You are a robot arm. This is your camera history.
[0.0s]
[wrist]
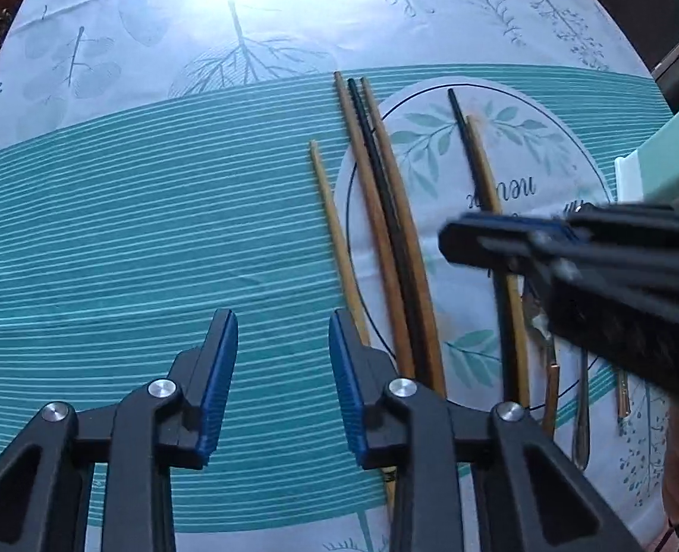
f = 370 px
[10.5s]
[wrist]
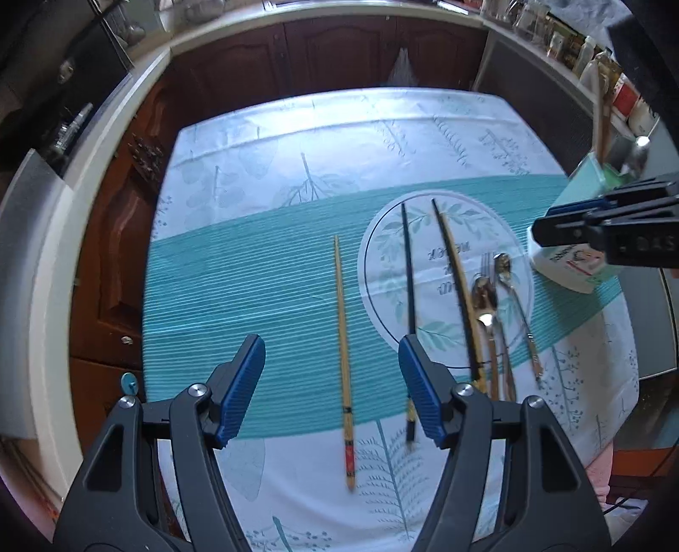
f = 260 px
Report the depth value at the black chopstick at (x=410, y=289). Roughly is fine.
around 22 cm

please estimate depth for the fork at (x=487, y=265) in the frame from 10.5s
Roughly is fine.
around 23 cm

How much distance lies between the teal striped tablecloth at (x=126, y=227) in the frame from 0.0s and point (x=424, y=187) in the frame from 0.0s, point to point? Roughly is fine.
around 14 cm

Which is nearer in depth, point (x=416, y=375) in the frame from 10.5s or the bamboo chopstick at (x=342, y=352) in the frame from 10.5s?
point (x=416, y=375) in the frame from 10.5s

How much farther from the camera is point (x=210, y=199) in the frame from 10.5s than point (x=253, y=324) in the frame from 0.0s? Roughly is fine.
12 cm

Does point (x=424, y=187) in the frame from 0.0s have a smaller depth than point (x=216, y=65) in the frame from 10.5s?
yes

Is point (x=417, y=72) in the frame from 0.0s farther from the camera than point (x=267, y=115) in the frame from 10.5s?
no

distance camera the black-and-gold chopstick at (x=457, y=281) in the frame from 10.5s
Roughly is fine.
around 22 cm

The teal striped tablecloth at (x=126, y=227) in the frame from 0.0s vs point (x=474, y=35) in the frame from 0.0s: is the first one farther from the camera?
no

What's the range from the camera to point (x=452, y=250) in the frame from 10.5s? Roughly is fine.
around 24 cm

